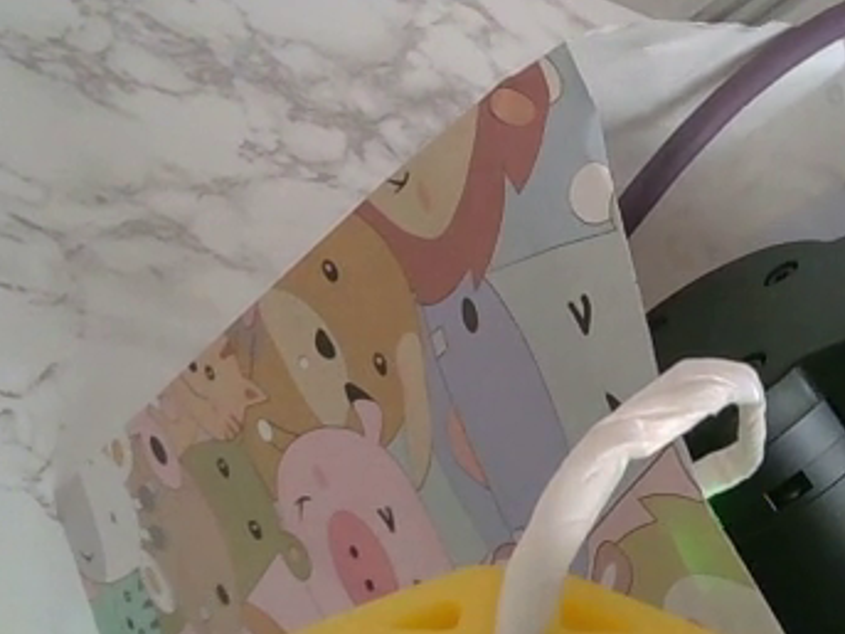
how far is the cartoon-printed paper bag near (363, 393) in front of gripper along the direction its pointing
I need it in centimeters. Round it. roughly 8 centimeters
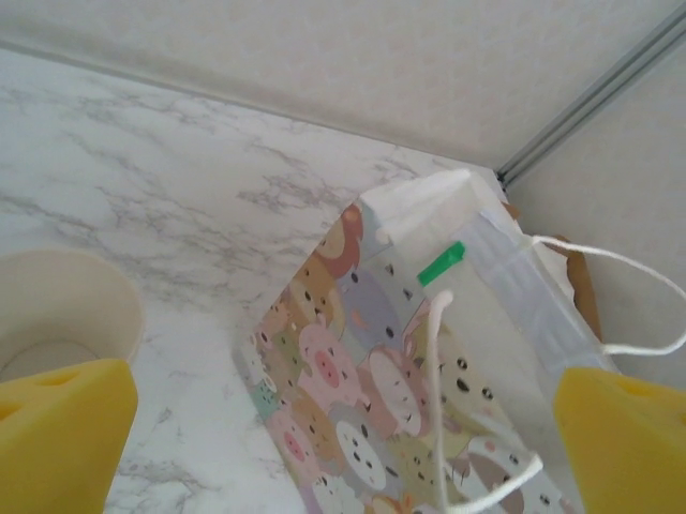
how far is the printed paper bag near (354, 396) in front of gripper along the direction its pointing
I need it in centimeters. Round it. roughly 12 centimeters
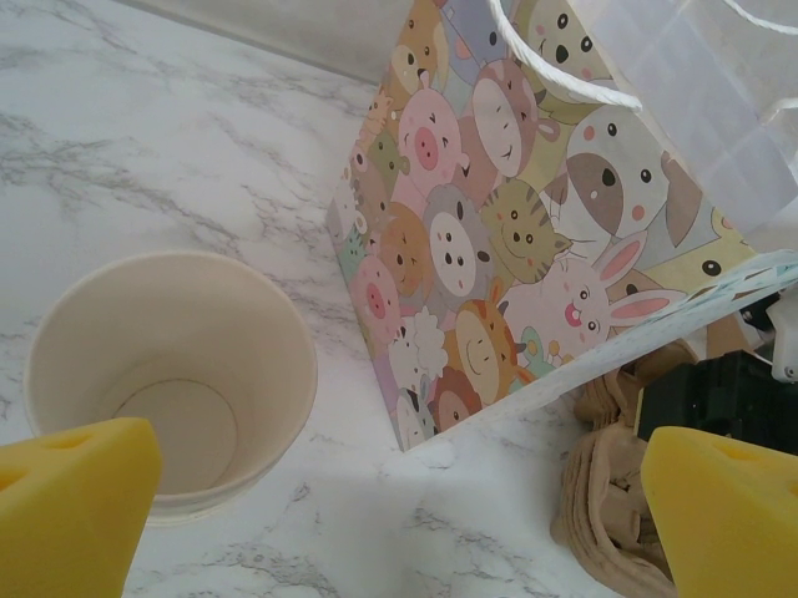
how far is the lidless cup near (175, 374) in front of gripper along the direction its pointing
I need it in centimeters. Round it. roughly 12 centimeters
